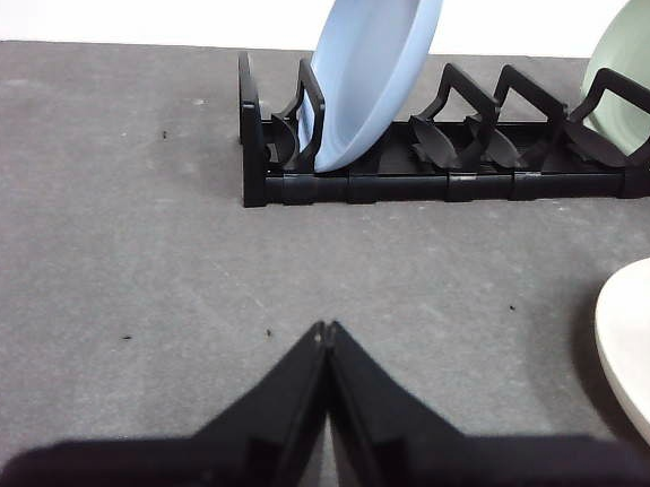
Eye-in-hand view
Please tell me the depth of the point at x=453, y=280 as seen from the camera. Looks like 0.328 m.
What's the depth of the rack at pixel x=408, y=179 in this frame? The depth is 0.395 m.
Give the depth of the point at x=18, y=356 relative to the camera. Around 0.254 m.
